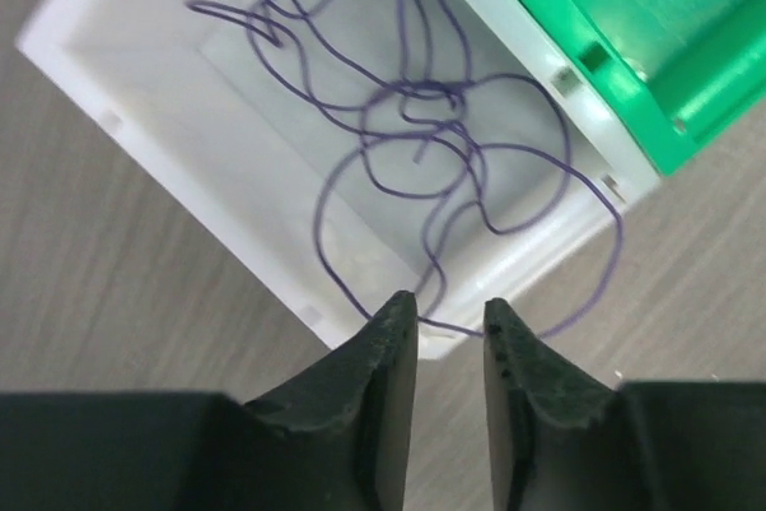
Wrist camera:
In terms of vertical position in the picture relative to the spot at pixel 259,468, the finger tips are further up.
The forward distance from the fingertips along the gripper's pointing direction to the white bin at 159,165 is 4.9 cm.
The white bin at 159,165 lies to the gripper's left.
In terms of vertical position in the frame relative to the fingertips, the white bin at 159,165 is further up.
